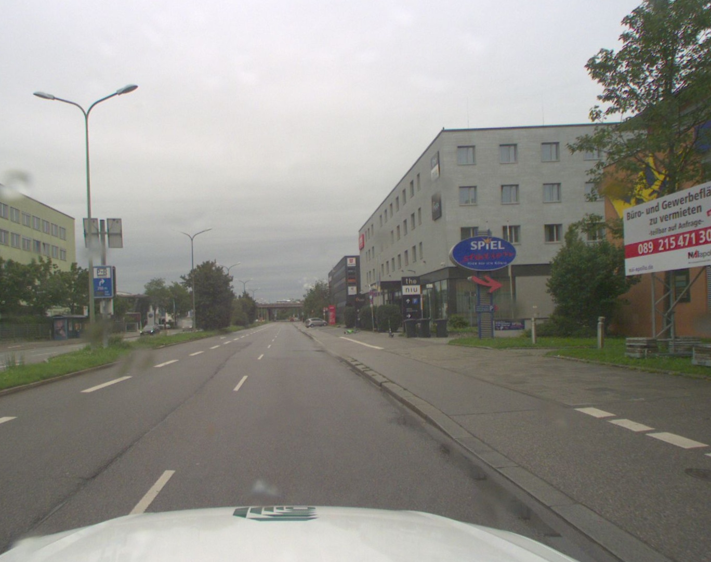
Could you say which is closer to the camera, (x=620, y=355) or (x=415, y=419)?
(x=415, y=419)

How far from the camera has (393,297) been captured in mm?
61061

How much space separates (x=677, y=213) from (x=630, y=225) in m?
1.39

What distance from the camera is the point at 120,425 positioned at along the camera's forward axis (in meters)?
6.79

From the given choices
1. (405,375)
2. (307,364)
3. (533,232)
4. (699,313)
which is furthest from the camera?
(533,232)

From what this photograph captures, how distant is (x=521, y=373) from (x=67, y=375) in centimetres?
1138

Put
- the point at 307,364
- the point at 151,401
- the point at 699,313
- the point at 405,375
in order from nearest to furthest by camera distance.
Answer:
1. the point at 151,401
2. the point at 405,375
3. the point at 307,364
4. the point at 699,313

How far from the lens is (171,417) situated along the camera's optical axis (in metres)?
7.45

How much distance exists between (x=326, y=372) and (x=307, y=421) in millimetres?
6979

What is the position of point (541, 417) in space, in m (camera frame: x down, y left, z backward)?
(1.83, -2.42, -7.23)

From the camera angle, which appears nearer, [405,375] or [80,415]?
[80,415]

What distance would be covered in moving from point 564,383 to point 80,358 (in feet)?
45.4

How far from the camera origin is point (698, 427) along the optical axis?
644 centimetres

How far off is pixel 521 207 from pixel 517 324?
15.5 m

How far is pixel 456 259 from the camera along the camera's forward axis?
22179 mm

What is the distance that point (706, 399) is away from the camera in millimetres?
7728

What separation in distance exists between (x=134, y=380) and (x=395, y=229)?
48.2 metres

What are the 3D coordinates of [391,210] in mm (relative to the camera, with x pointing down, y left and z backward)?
(-8000, -3583, -61078)

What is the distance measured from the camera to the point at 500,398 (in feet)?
28.1

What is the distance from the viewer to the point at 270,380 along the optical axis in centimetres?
1244

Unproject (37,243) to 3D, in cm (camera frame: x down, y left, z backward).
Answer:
(-548, 4500, -6492)

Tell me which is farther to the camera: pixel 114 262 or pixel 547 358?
pixel 114 262

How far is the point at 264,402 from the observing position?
8.97 meters
